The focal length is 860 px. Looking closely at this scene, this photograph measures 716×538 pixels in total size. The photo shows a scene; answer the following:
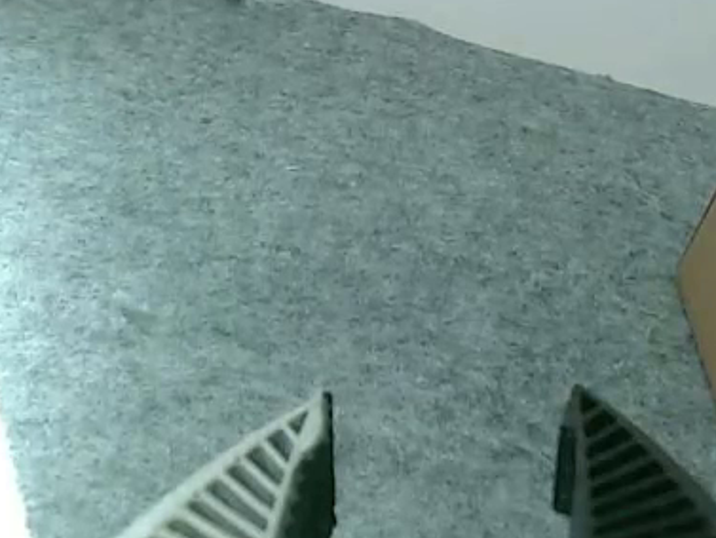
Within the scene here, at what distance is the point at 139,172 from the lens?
0.359 metres

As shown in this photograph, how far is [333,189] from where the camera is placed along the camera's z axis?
1.189 ft

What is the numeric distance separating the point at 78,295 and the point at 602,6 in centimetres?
30.6

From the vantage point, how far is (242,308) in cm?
30.5

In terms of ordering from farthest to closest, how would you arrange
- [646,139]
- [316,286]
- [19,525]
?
[646,139], [316,286], [19,525]

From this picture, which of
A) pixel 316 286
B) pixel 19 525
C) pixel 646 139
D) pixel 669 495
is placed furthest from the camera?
pixel 646 139

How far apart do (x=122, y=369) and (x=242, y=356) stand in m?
0.037

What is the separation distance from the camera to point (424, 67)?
1.468 feet

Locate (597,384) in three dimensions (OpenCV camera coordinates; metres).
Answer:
(0.084, 0.041, 0.295)

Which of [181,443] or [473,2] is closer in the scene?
[181,443]

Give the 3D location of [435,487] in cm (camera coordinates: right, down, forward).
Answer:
(2.3, 6.6, 25.7)

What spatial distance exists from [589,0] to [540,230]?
0.161 metres

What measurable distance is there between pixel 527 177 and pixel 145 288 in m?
0.177

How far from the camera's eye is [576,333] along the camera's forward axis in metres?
0.313

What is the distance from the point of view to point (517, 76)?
17.89 inches

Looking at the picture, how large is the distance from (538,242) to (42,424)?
19.9 cm

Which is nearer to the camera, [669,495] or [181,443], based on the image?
[669,495]

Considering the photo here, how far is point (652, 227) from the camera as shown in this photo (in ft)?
1.212

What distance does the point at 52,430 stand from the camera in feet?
0.854

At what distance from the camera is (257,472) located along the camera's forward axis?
0.109 meters

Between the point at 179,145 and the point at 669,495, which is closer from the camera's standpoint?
the point at 669,495

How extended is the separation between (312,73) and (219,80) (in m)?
0.046

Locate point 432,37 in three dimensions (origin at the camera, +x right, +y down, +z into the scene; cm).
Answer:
(4.1, -12.8, 47.2)
